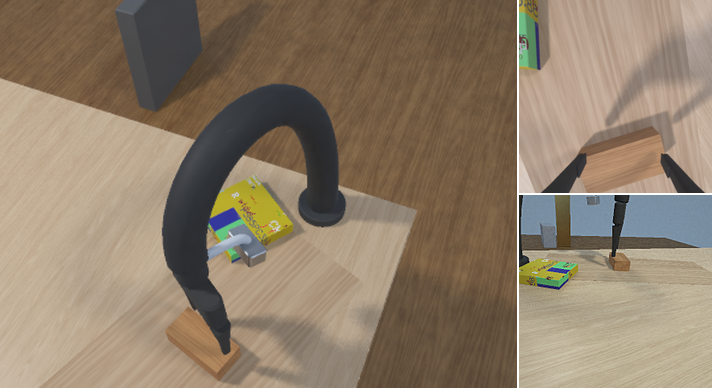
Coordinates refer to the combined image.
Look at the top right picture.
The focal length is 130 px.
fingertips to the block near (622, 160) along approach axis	1.2 centimetres
